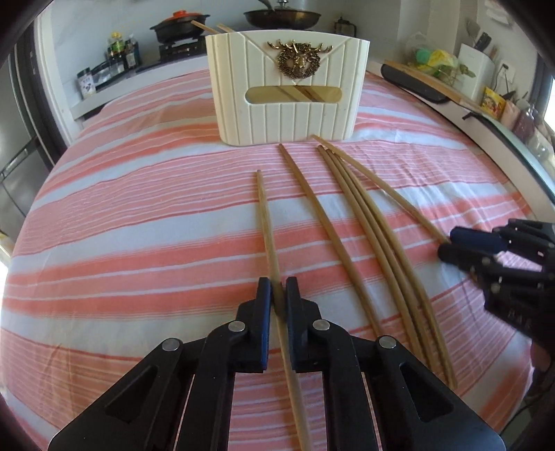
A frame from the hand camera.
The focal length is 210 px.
Input: Is the spot at pixel <106, 137> nearer the camera than the spot at pixel <160, 332> is?
Output: No
Input: Relative to the camera, is the spot at pixel <370, 365> nearer than the spot at pixel <138, 96>?
Output: Yes
Input: how far apart the spot at pixel <106, 137> and the spot at pixel <262, 214>
Tell me briefly.
Output: They're about 33.7 cm apart.
Input: How much distance lies between the spot at pixel <215, 346> and the spot at pixel <160, 332>, point to point? Tell me briefly.
Output: Straight line: 6.6 cm.
Input: depth check: the spot at pixel <262, 214> vs the spot at pixel <215, 346>, which is farther
Tell me briefly.
Output: It would be the spot at pixel <262, 214>.
Input: i need the depth for the spot at pixel <199, 350>
Tell me briefly.
Output: That's 6.9 cm.
